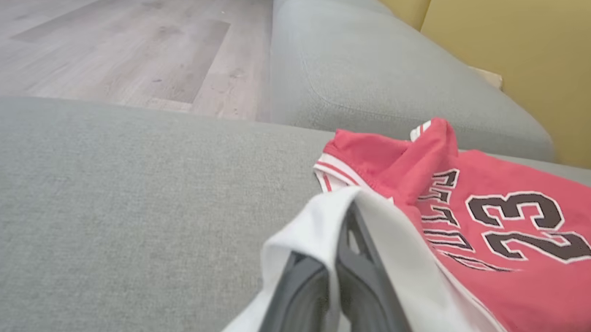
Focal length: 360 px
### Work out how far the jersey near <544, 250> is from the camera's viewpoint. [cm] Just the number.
24.7

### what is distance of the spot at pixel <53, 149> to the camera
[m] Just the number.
0.302

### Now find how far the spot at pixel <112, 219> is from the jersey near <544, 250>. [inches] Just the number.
12.1

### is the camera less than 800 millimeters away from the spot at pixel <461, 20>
no

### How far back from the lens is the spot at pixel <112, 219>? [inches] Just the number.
9.5

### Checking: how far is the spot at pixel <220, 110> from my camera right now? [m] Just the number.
1.238

